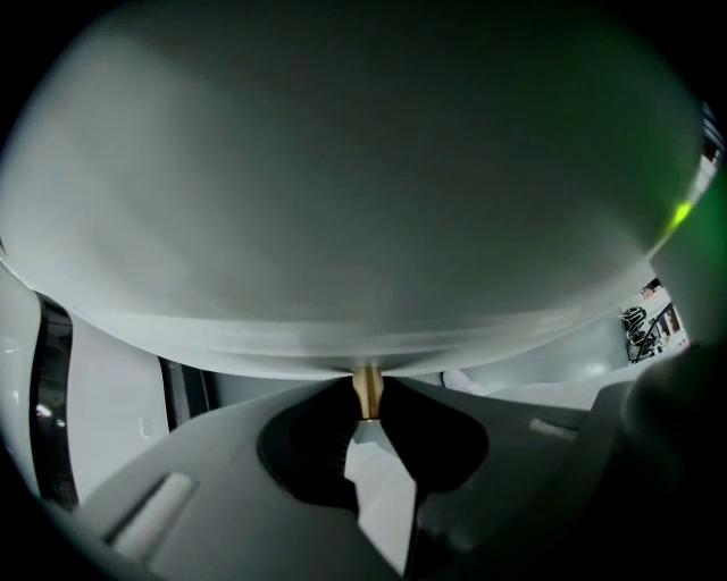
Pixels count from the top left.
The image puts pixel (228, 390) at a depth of 528 mm.
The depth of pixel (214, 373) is 536 mm.
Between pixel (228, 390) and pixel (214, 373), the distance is 98 mm.
